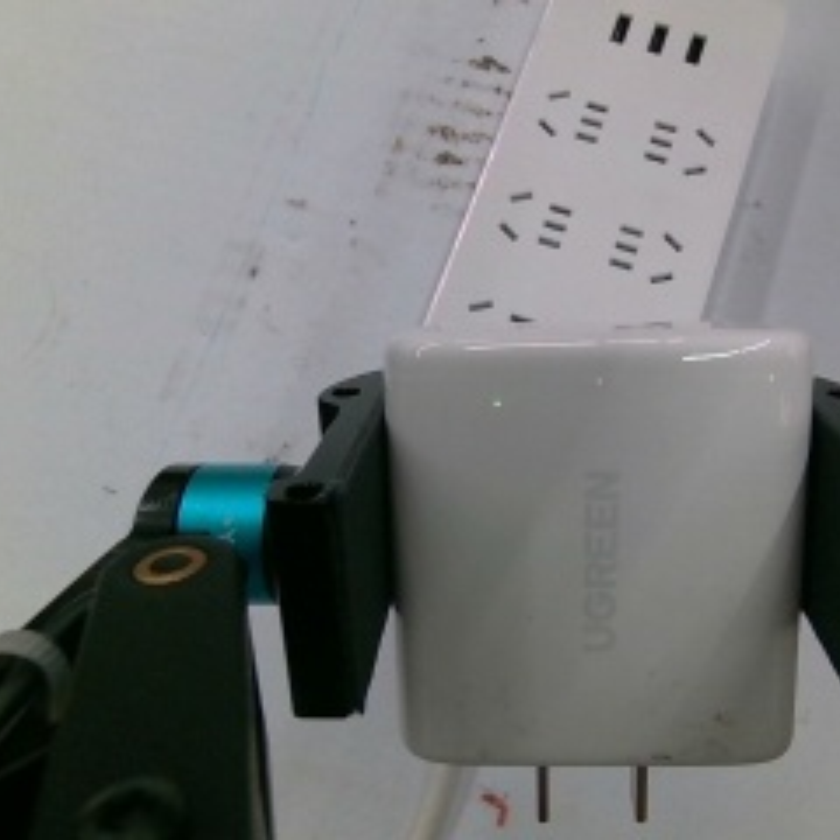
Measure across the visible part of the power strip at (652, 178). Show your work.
Real size ≈ 8.4 cm
Edge pixels: (503, 133), (734, 203)
Size in the image = √((734 - 503)² + (203 - 133)²) = 241 px
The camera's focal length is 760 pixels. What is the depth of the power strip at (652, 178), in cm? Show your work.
Depth = focal length × real size / size in the image = 760 × 8.4 / 241 = 26.5 cm
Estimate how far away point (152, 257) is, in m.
0.288
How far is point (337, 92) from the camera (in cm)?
30.3
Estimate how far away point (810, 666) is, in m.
0.252
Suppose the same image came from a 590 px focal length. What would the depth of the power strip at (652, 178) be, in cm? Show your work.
Depth = focal length × real size / size in the image = 590 × 8.4 / 241 = 20.6 cm
